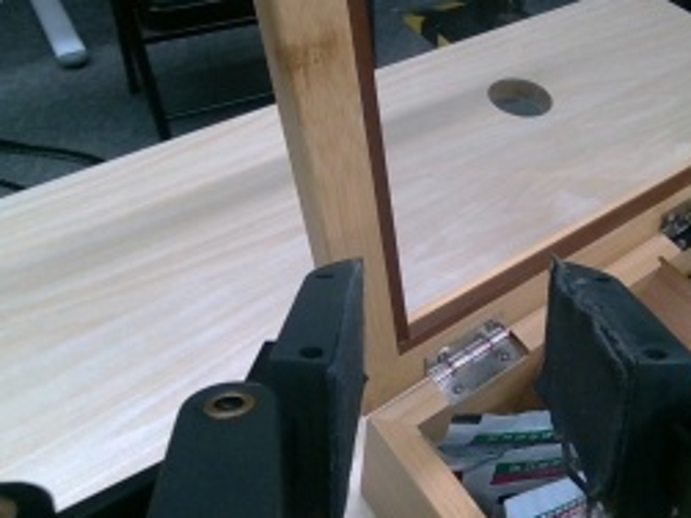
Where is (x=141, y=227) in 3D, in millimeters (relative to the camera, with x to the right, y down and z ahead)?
(-116, -18, 359)

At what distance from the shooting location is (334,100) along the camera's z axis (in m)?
0.148

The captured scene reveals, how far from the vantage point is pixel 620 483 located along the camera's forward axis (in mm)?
74

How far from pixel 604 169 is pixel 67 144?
1.348m

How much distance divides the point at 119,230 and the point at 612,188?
0.875 feet

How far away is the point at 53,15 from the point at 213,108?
55.3cm

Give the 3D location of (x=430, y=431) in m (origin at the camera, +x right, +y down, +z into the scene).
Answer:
(0.030, 0.060, 0.204)

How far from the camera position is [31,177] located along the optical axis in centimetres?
129.3

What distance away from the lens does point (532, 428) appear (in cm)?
19.2

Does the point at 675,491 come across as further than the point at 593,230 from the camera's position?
No

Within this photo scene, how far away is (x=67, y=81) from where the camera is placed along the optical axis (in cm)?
150.9

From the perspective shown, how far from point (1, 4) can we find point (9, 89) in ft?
1.295

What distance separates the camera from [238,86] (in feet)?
4.895

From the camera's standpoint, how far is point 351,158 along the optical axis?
15.8cm

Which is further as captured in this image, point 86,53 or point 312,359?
point 86,53

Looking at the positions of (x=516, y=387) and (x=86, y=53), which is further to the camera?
(x=86, y=53)

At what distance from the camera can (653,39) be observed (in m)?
0.221
